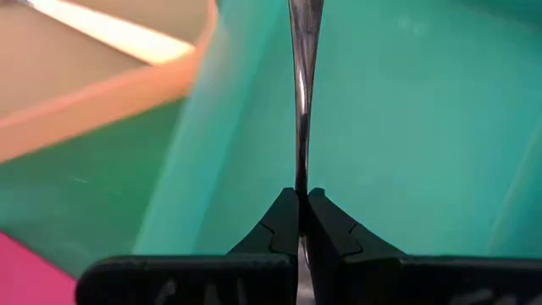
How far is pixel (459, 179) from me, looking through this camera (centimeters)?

Pixel (459, 179) sits about 16.1 cm away.

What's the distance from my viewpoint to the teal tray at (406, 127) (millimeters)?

The camera is 163 mm from the teal tray at (406, 127).

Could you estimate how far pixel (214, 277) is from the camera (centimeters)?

Somewhere near 3.4 cm.

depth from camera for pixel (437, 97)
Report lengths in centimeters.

The depth is 16.1 cm.

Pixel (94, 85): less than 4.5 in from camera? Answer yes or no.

no

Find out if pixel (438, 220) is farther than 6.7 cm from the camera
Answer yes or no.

yes

